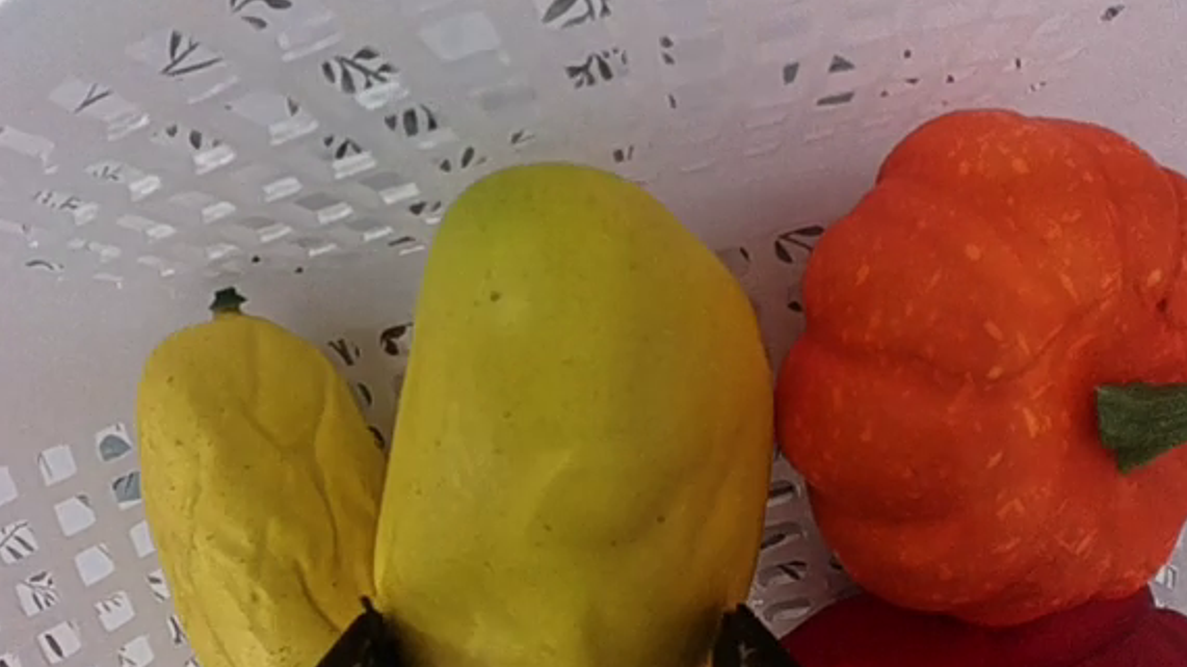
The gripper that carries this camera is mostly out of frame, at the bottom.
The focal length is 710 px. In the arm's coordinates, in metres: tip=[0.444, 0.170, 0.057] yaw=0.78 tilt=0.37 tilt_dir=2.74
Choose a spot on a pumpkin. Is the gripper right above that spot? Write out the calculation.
Pumpkin: at (978, 368)
Going straight down, the gripper lands at: (553, 641)
Gap right in the image: about 0.054 m
Gap up in the image: about 0.043 m
Image right, in the arm's axes = (cos(yaw), sin(yaw)) = (cos(0.78), sin(0.78)) = (0.711, 0.703)
Image up, in the arm's axes = (-sin(yaw), cos(yaw)) = (-0.703, 0.711)
Move = gap right * image right + gap up * image up = 0.054 * (0.711, 0.703) + 0.043 * (-0.703, 0.711) = (0.008, 0.069) m
Target = tip + move = (0.444, 0.170) + (0.008, 0.069) = (0.452, 0.239) m
Distance to move = sqrt(0.008^2 + 0.069^2) = 0.069 m
Lined up (within 0.02 m)? 0.069 >= 0.02, so no
